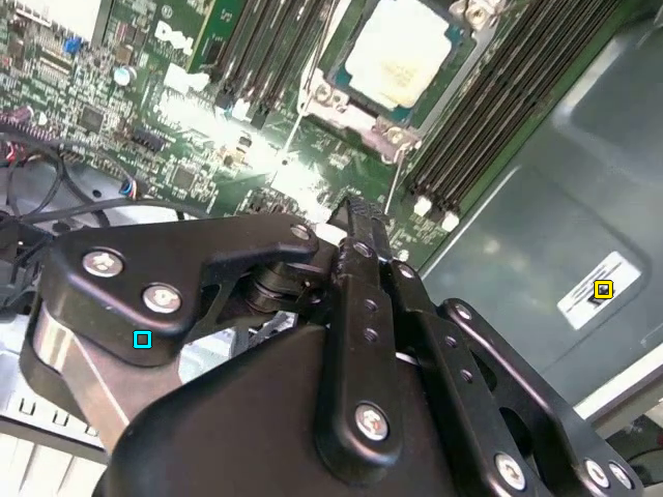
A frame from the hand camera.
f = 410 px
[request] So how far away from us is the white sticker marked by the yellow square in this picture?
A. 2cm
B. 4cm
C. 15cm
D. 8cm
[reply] C
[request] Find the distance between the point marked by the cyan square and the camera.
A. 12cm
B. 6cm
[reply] B
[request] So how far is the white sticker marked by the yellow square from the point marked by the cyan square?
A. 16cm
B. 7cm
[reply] A
